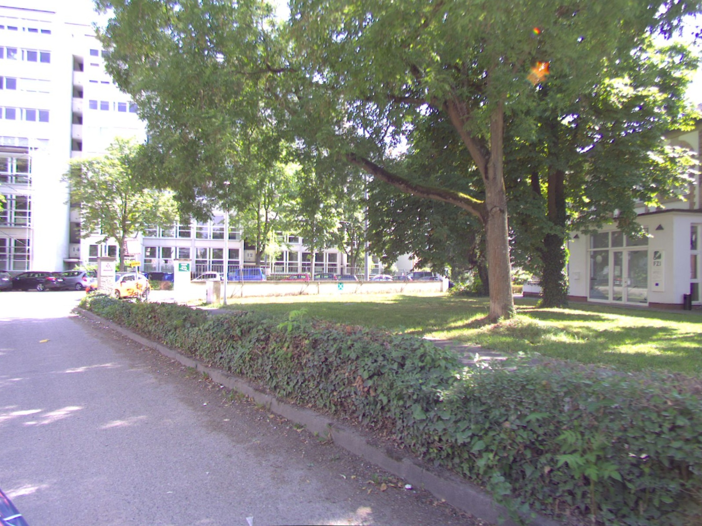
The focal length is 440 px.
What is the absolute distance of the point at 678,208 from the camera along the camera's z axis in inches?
679

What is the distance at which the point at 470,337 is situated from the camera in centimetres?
799

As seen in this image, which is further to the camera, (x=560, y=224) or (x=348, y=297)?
(x=348, y=297)

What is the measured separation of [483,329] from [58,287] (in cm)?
3279

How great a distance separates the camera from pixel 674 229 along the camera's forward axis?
691 inches

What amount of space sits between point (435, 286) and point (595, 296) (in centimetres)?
937

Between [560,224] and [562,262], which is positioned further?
[562,262]

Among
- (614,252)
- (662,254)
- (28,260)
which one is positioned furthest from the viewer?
(28,260)

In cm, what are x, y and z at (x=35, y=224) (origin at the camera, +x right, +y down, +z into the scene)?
(-2775, -327, 3681)

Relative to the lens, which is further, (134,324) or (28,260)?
(28,260)

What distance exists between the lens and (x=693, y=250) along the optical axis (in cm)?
1783

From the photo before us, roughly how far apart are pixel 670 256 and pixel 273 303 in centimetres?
1551

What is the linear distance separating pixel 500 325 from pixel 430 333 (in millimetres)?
1677

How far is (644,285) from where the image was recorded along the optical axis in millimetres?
21080

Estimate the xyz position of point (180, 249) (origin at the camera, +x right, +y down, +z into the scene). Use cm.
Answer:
(-1915, -151, 4816)

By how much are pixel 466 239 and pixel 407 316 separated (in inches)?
168

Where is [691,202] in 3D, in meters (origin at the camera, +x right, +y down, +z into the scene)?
(14.08, -2.44, 19.10)

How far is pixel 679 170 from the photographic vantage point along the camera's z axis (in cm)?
1389

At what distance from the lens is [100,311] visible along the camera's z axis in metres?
12.3

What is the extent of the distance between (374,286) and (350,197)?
9627 mm

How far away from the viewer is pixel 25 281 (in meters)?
30.4

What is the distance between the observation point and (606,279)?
23.0m

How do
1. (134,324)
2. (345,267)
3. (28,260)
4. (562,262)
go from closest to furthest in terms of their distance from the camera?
(134,324), (562,262), (28,260), (345,267)
